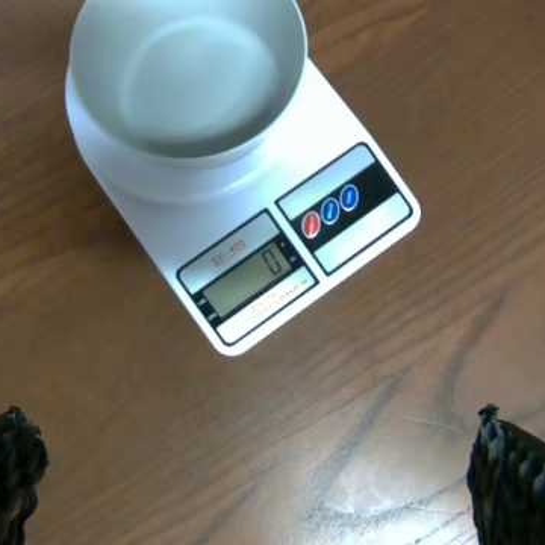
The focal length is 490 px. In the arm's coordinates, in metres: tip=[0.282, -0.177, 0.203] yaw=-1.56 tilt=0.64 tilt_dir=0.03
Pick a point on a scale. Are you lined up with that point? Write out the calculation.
Scale: at (259, 227)
Where the gripper would land, going straight down: (263, 389)
Offset right in the picture ≈ -0.003 m
Offset up in the picture ≈ 0.096 m
Picture right, in the arm's axes = (cos(yaw), sin(yaw)) = (cos(-1.56), sin(-1.56)) = (0.011, -1.000)
Picture up, in the arm's axes = (-sin(yaw), cos(yaw)) = (1.000, 0.011)
Move = offset right · picture right + offset up · picture up = -0.003 · (0.011, -1.000) + 0.096 · (1.000, 0.011) = (0.096, 0.004) m
Goal = tip + move = (0.282, -0.177) + (0.096, 0.004) = (0.378, -0.173) m
Length of the move = √(0.096² + 0.004²) = 0.096 m
Lined up (within 0.02 m)? 0.096 ≥ 0.02, so no
